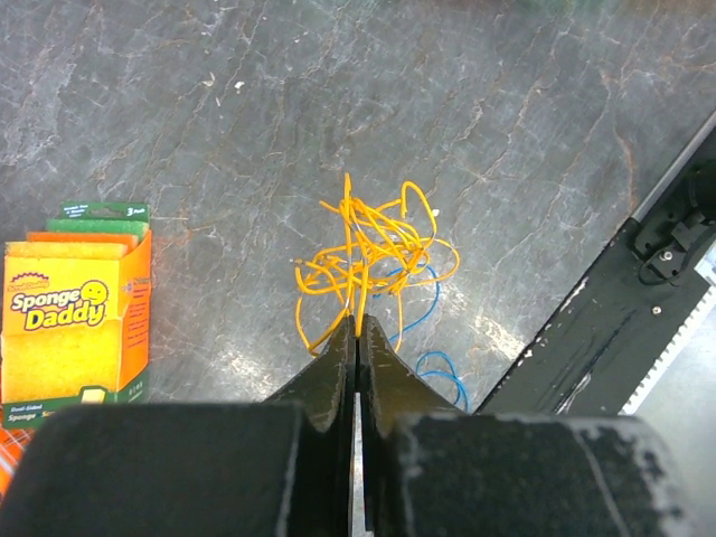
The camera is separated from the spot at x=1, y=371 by 28.2 centimetres.
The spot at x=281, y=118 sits 37.8 centimetres from the camera.
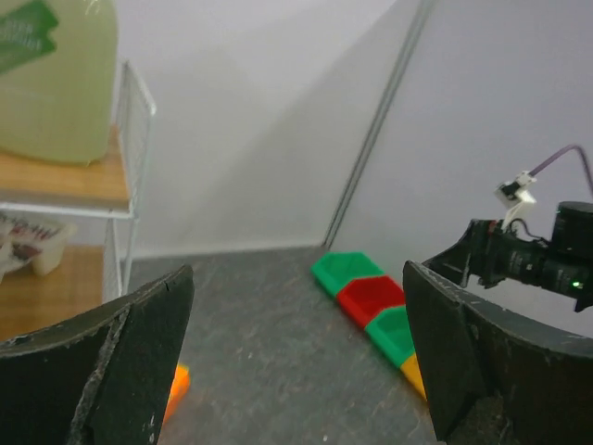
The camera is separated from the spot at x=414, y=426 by 68.5 centimetres.
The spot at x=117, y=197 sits 25.3 centimetres from the camera.
